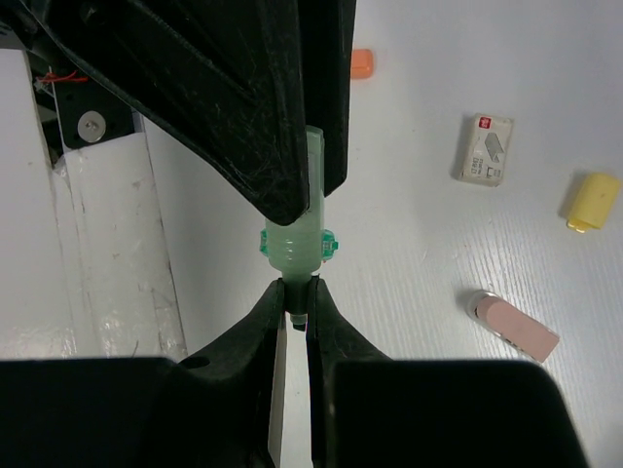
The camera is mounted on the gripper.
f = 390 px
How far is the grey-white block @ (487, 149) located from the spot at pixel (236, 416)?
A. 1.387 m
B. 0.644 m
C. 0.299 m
C
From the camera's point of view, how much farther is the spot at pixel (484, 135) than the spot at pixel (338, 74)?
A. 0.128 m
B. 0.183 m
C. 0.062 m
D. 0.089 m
B
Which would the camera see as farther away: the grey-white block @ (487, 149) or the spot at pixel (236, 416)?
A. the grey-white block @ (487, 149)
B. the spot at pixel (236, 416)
A
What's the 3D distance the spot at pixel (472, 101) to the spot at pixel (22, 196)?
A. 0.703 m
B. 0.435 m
B
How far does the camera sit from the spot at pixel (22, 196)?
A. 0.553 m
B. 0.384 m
B
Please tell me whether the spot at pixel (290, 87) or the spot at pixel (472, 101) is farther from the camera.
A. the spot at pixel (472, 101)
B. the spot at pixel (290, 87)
A
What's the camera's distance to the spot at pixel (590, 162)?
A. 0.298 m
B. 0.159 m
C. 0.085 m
A
